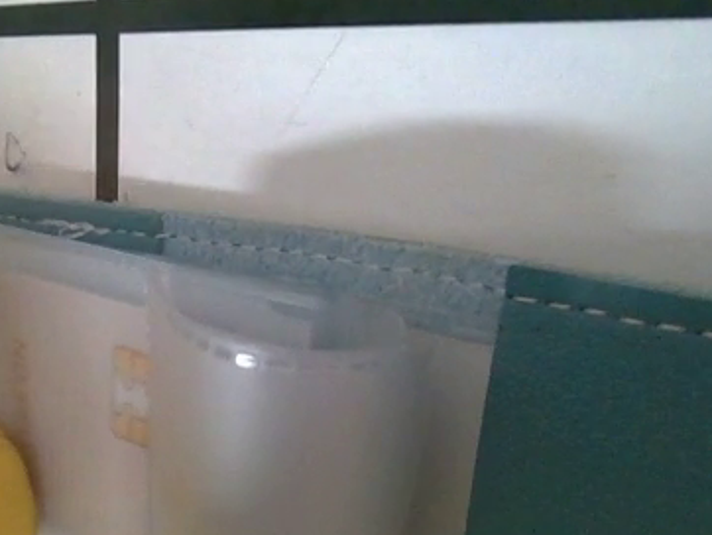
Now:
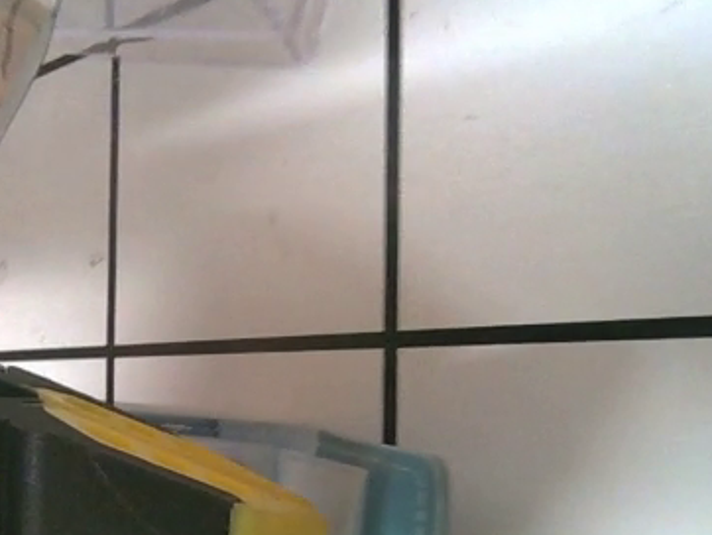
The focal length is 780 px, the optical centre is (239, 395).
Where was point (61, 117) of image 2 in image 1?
out of view
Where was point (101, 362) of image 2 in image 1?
[81, 47]
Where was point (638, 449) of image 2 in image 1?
out of view
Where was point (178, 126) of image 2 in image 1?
out of view
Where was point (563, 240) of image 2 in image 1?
out of view
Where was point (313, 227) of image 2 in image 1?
out of view
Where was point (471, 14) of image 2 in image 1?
out of view
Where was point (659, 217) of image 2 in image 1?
out of view
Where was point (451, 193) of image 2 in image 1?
out of view
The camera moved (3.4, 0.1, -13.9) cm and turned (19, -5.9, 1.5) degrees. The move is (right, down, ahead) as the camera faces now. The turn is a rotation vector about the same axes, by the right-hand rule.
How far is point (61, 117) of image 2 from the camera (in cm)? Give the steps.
Same point in image 1: out of view, so can't triangulate
Depth by eye ≈ 26.3 cm
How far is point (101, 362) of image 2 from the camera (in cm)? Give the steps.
Same point in image 1: (81, 47)
Lens distortion: small
With the camera's turn undone = (81, 47) rotated by (-19, 5.9, -1.5) degrees = (168, 332)
Disparity in x = 168 − 101 = 67 px
Pixels from centre = 168 − 239 = -71 px
Depth = (focal length × move right − pixels from centre × move ahead) ÷ disparity = (780 × 3.4 − (-71) × (-13.9)) ÷ 67 = (2652 − 986.9) ÷ 67 = 1665.1 ÷ 67 = 24.9 cm
